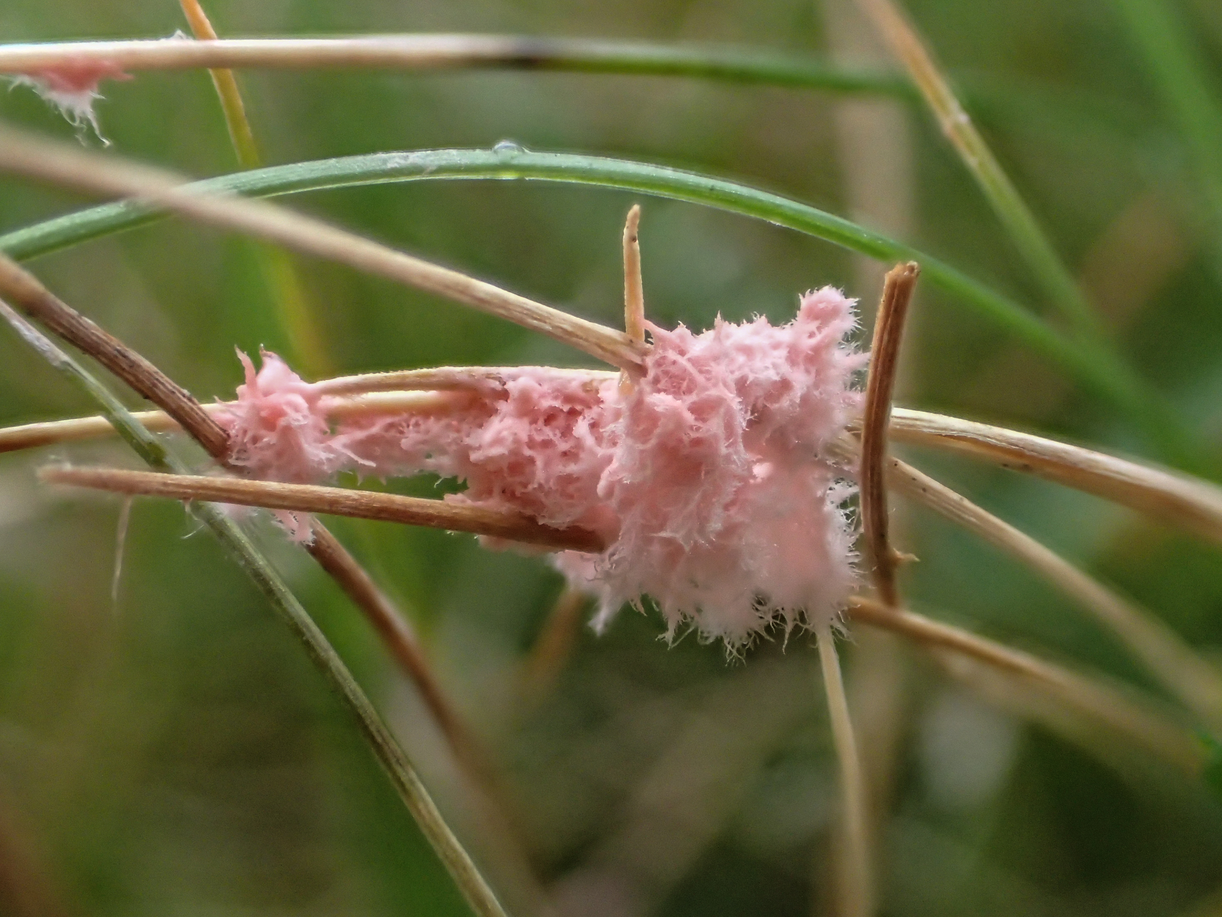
Input: Find the distance between the straight dry straw at column 333, row 505 and the camera.
Output: 3.2 centimetres
Input: Could you work out the distance between the fluffy pink mass at column 633, row 464 and the straight dry straw at column 333, row 505?
Output: 0.8 centimetres
Input: Is the fluffy pink mass at column 633, row 464 less than 1.7 centimetres away from where the picture was taken? Yes or no?
Output: no
Input: Tell me the distance between the camera and the spot at pixel column 505, row 487.
Output: 3.3 centimetres
Input: What depth would a depth sensor at the camera report for the spot at pixel column 793, row 495?
Output: 3.3 centimetres
